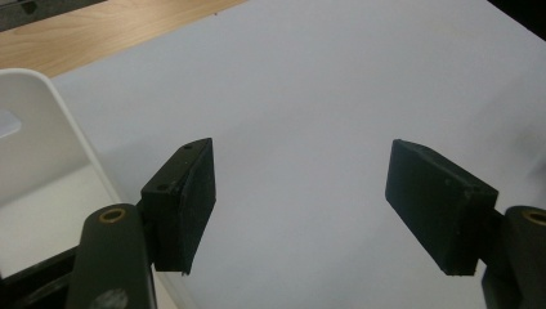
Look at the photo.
<question>Where along the depth axis is pixel (365, 164), counting from the camera in mm?</question>
<answer>About 275 mm</answer>
<question>How much greater is the camera distance to pixel (432, 186) than to pixel (94, 240) in mm?</question>
<answer>About 21 mm</answer>
<question>Let me know the depth of pixel (426, 292). (Unit: mm)</question>
<answer>About 231 mm</answer>
<question>For this image, determine the depth of pixel (509, 36). (Unit: mm)</question>
<answer>About 405 mm</answer>
<question>pixel (244, 265) or pixel (388, 13) nearer to camera</question>
<answer>Pixel (244, 265)</answer>
<question>How far are pixel (365, 164) and pixel (388, 13) from each other in mm?</question>
<answer>About 242 mm</answer>
